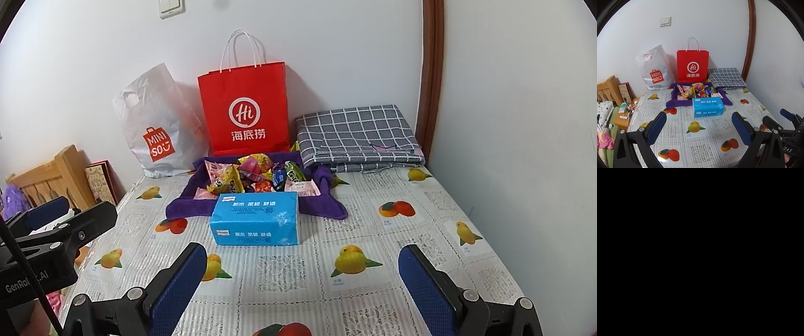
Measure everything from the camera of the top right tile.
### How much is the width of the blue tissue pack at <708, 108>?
Roughly 101 mm.

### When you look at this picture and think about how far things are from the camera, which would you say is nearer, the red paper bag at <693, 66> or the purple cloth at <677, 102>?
Looks like the purple cloth.

